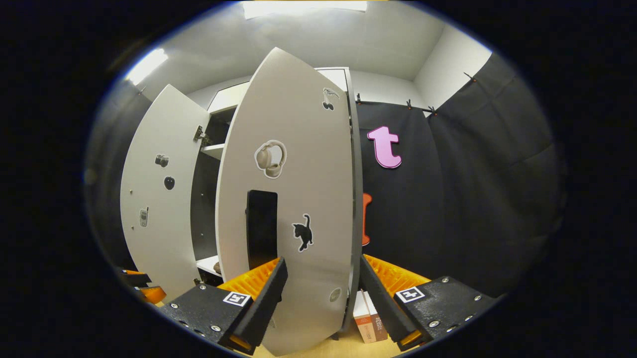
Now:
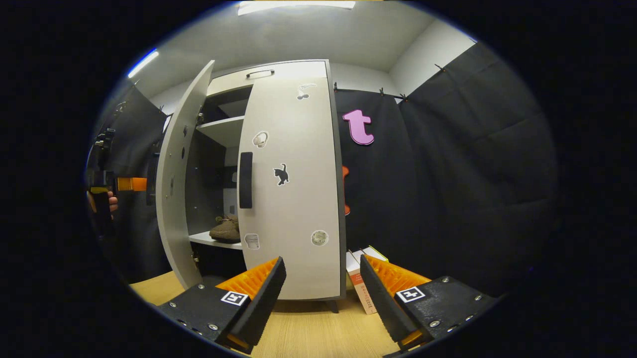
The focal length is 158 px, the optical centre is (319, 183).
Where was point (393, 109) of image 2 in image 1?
[422, 124]
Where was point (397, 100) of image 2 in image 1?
[425, 114]
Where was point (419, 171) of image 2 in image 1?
[447, 198]
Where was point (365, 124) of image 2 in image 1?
[392, 144]
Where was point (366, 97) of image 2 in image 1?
[392, 111]
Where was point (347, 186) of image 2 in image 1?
[369, 215]
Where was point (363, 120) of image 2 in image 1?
[389, 139]
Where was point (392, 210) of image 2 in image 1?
[415, 241]
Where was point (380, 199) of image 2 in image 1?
[403, 229]
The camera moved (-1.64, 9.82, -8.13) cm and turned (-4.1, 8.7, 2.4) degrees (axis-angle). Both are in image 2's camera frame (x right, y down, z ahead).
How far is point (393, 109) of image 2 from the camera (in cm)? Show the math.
In image 1: (422, 124)
Lens distortion: too large to triangulate
Depth ≈ 94.1 cm
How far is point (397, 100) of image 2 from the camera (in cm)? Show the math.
In image 1: (425, 114)
Lens distortion: too large to triangulate
Depth ≈ 99.7 cm
